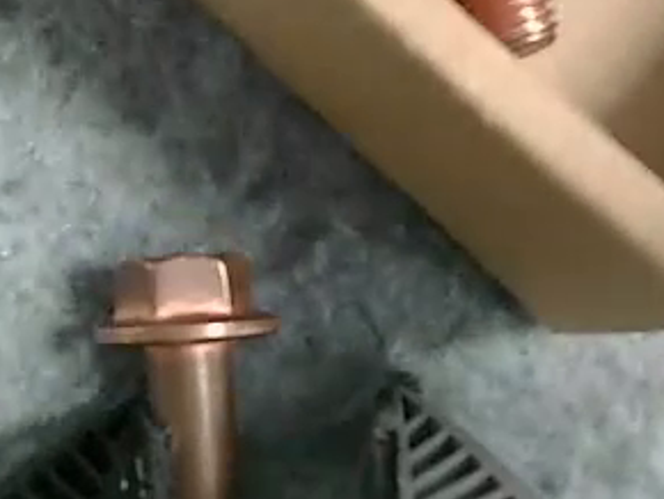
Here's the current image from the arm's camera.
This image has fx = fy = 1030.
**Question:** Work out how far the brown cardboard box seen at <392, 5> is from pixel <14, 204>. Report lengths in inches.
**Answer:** Around 2.2 in, point to point.

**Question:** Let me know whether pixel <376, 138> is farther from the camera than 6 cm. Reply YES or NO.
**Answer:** YES

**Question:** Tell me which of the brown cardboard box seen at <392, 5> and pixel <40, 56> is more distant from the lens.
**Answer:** Farther: pixel <40, 56>

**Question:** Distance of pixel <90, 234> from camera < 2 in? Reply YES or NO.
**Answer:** NO

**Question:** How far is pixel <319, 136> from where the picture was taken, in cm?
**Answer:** About 12.2 cm from the camera.

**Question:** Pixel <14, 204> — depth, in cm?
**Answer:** 11.8 cm or so.

